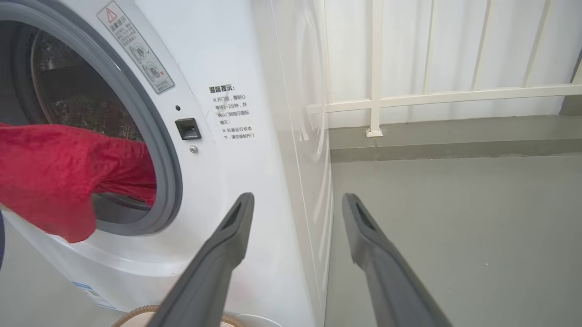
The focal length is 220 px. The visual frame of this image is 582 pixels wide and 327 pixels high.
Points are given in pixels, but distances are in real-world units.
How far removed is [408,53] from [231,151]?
116.6 cm

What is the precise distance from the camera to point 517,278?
0.505m

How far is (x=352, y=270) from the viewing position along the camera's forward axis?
23.77 inches

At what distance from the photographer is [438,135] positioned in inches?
40.58

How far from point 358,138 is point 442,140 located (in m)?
0.371

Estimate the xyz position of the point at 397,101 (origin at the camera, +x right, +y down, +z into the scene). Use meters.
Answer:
(0.521, -0.387, 1.062)

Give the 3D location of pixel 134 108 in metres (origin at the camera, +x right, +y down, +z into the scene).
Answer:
(-0.164, -0.078, 0.235)

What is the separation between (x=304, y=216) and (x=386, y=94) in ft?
3.550

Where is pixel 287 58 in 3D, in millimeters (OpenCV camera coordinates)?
(-2, -126, 226)

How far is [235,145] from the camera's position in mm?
215

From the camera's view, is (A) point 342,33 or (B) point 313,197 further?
(A) point 342,33

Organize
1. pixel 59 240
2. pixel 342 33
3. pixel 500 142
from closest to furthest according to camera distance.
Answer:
pixel 59 240 → pixel 500 142 → pixel 342 33

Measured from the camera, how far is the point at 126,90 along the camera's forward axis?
0.742ft

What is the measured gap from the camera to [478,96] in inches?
37.79

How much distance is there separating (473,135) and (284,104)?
112.8 centimetres

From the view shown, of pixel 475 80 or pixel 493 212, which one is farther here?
pixel 475 80

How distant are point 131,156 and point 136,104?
10.6 cm

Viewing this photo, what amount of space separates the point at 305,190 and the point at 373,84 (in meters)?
0.910

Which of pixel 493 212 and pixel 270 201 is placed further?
pixel 493 212

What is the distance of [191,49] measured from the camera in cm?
17.5

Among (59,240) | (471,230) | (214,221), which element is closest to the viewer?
(214,221)

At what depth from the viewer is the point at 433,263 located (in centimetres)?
58.3

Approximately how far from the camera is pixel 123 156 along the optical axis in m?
0.307
